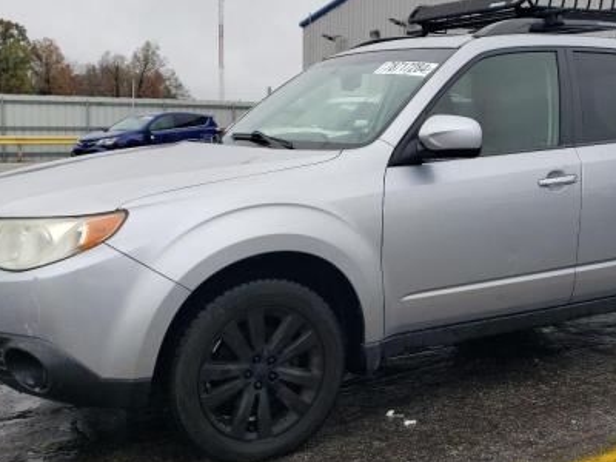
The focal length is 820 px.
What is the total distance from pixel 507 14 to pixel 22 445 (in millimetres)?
3320

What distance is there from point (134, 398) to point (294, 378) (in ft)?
2.17

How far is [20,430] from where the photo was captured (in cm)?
389

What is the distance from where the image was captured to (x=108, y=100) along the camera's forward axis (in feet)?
111

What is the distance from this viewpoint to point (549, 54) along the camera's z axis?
4.23 meters

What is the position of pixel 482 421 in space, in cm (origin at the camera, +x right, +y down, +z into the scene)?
(83, 91, 386)

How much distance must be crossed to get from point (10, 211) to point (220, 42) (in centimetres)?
4721

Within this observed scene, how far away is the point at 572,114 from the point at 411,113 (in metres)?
1.04

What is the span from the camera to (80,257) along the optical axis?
2993mm

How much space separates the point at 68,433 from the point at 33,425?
0.74 ft

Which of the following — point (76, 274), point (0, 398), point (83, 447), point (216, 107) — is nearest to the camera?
point (76, 274)

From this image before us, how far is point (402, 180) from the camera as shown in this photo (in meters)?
3.57

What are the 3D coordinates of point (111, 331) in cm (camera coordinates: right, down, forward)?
(-71, 36, 301)

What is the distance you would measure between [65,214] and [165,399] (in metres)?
0.84

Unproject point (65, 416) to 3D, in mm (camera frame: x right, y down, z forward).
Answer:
(-1175, 902, 4065)

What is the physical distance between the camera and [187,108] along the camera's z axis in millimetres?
35802

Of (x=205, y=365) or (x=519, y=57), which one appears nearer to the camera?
(x=205, y=365)

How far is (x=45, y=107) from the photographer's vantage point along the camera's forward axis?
3280 centimetres

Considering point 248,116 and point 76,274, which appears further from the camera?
point 248,116

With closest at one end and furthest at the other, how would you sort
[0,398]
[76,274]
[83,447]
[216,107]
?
[76,274]
[83,447]
[0,398]
[216,107]

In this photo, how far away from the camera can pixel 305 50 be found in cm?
3583

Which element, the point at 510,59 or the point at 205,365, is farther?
the point at 510,59

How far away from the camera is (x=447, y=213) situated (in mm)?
3661
